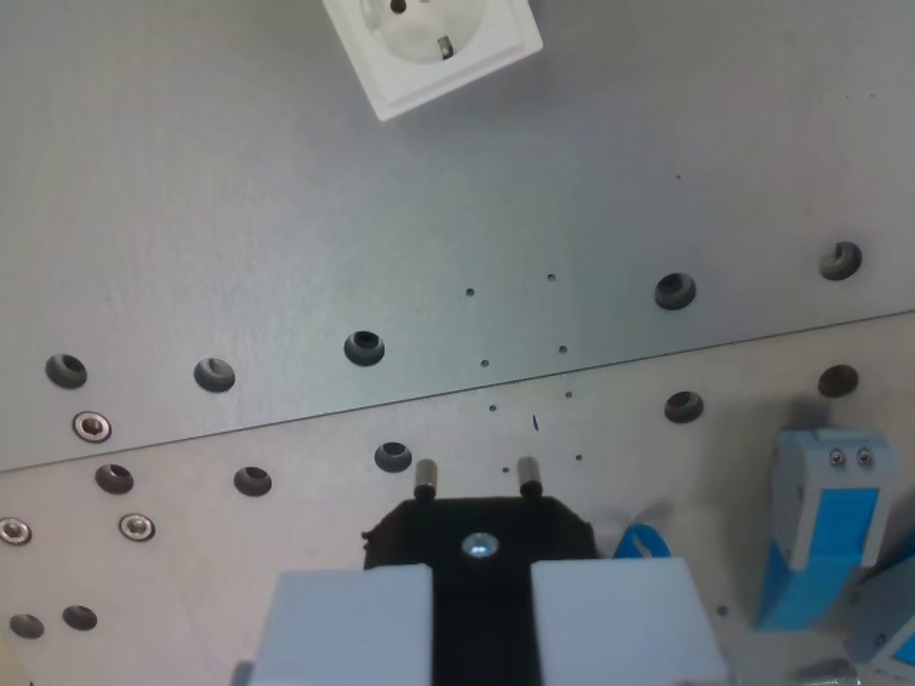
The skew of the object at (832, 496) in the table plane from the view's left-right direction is 89°.
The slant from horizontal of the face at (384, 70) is 4°.
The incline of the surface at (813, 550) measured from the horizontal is 4°.
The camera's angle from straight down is 27°.
